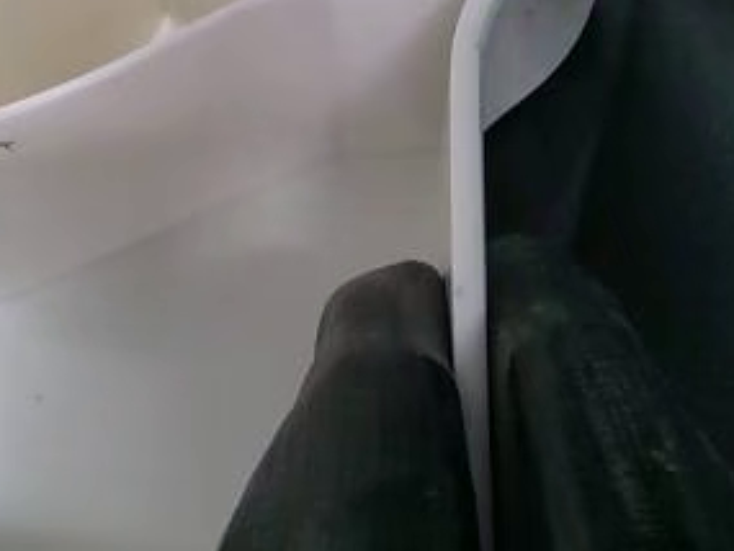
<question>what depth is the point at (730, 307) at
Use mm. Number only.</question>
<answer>129</answer>
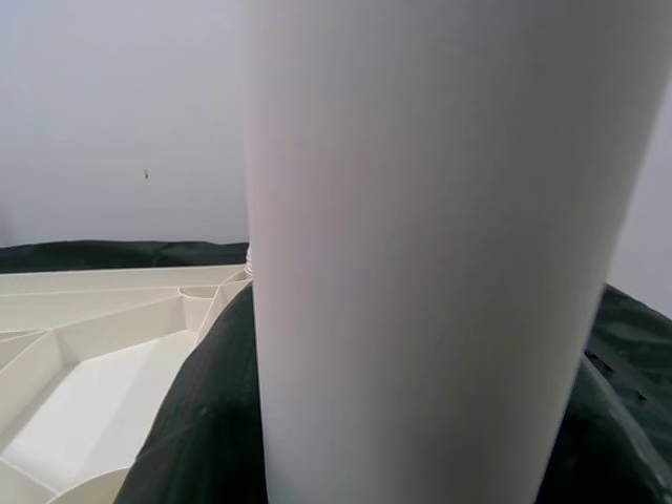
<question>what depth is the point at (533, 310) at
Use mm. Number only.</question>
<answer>52</answer>
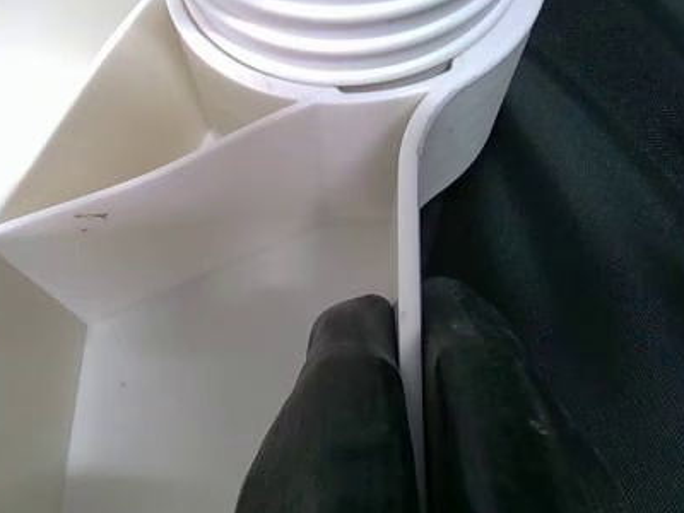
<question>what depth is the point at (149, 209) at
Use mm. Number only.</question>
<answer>123</answer>
